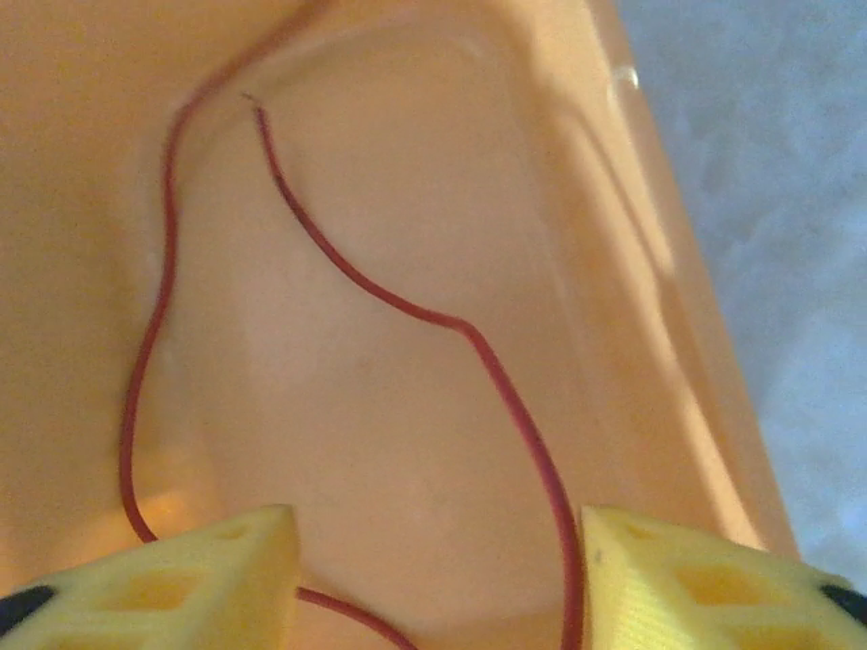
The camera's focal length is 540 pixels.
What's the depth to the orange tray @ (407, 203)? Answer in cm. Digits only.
16.8
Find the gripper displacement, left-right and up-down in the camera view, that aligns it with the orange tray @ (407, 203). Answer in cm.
0.9 left, 3.5 up
